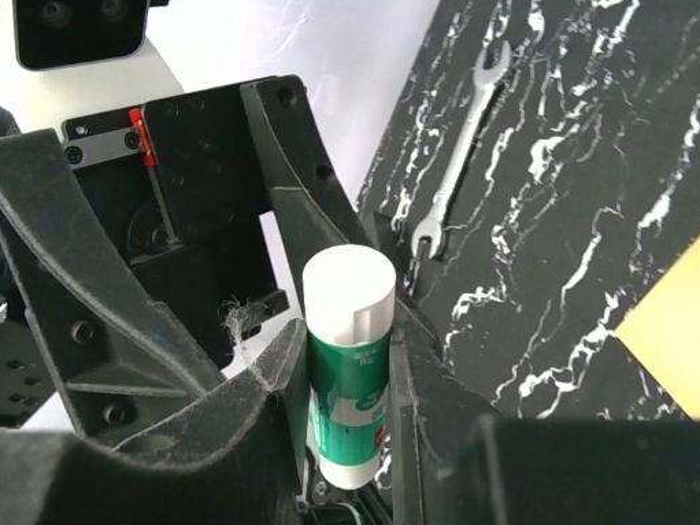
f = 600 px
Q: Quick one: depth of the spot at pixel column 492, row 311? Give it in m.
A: 0.509
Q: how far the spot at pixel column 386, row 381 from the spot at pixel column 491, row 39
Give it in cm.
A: 53.0
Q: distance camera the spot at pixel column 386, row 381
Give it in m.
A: 0.145
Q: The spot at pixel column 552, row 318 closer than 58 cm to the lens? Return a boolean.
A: True
